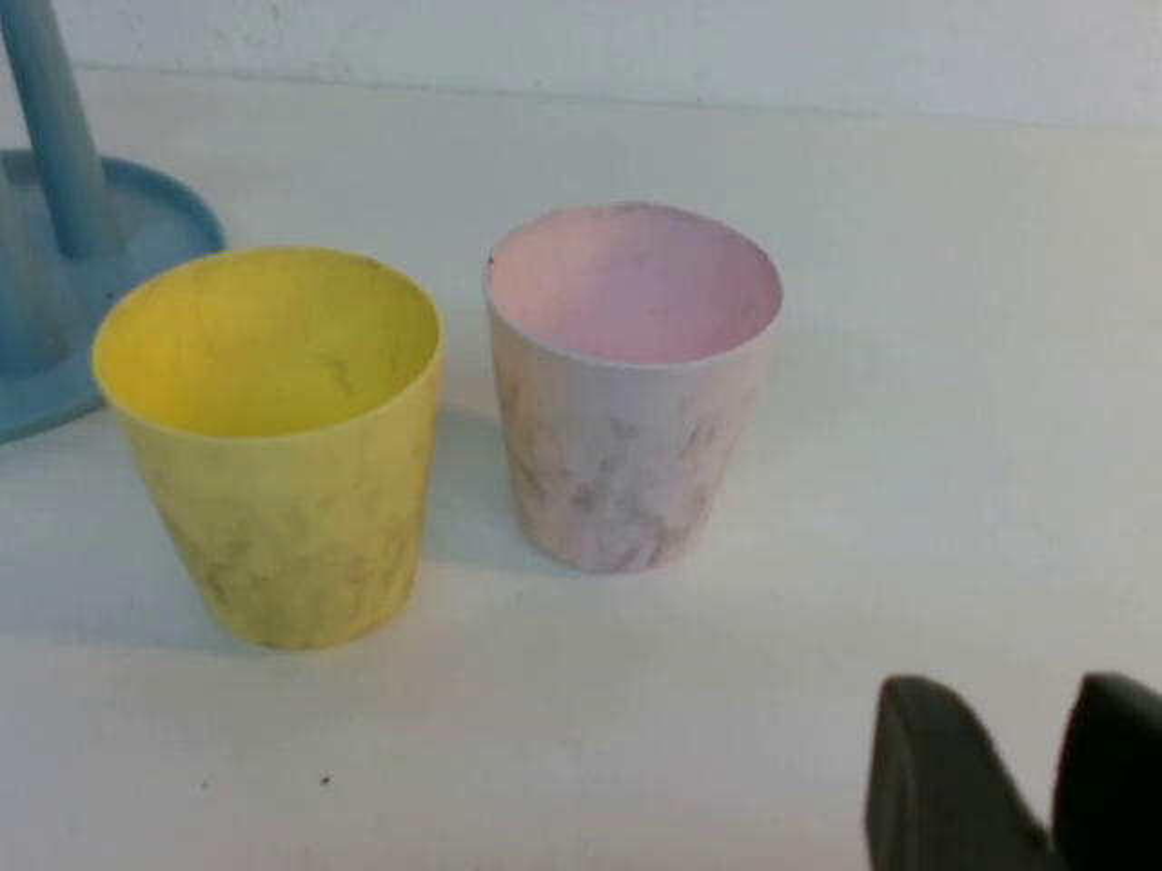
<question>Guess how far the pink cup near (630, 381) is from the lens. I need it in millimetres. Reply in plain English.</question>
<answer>I'd say 252mm.</answer>
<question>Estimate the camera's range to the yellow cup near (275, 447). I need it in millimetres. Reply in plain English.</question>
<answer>Looks like 225mm.</answer>
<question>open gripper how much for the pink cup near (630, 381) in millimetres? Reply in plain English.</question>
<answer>67mm</answer>
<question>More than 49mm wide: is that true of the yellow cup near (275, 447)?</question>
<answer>yes</answer>
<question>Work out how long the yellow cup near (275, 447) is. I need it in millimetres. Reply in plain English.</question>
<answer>Roughly 102mm at its longest.</answer>
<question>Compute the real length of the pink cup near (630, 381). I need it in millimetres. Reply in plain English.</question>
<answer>Looks like 100mm.</answer>
